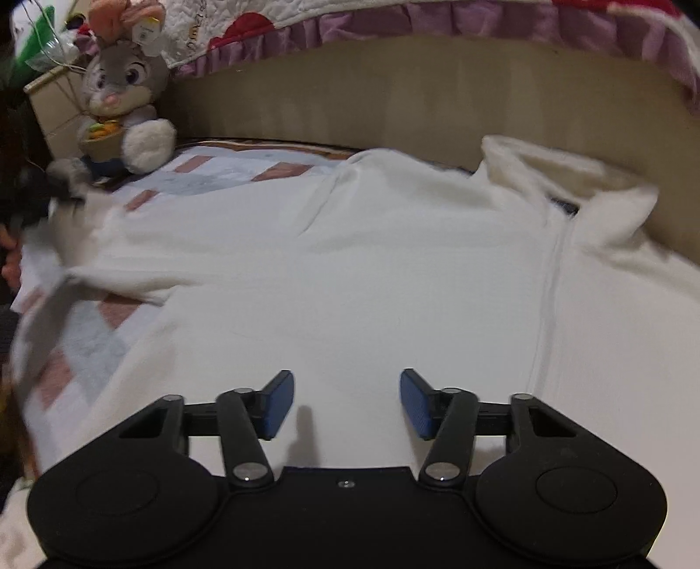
Could you work out the distance between the surface at (74, 394) and the surface at (486, 81)? Answer in mm.
Around 524 mm
Which has the larger distance to the camera, the surface at (590, 374) or the surface at (74, 394)?
The surface at (74, 394)
Pick the farther one: the surface at (470, 559) or the surface at (166, 173).
The surface at (166, 173)
